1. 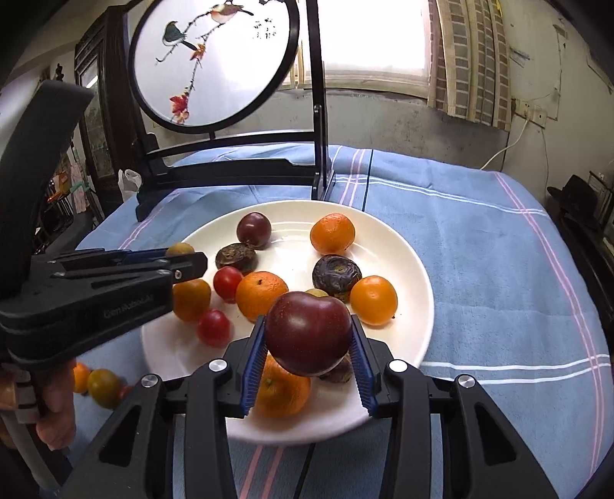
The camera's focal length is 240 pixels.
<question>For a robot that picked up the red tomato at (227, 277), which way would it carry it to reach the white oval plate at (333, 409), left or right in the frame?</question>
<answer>Right</answer>
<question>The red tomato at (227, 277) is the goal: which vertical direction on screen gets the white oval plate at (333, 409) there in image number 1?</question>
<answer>Up</answer>
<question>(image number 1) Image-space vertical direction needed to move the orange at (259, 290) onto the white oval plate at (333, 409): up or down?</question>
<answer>Down</answer>
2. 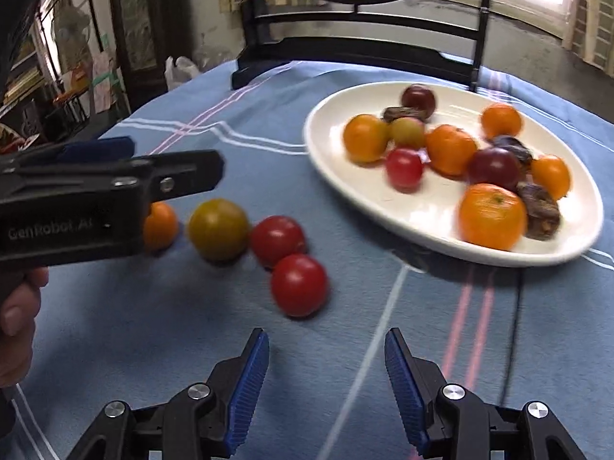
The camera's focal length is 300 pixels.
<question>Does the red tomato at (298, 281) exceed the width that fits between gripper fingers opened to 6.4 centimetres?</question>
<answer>No</answer>
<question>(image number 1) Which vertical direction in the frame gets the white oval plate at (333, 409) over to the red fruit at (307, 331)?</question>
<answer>Up</answer>
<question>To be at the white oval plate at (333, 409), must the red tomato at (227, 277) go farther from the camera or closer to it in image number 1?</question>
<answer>Closer</answer>
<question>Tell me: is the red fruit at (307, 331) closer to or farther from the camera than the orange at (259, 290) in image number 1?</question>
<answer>Closer</answer>
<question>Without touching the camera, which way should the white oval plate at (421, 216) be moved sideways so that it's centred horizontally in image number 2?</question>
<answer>Left</answer>
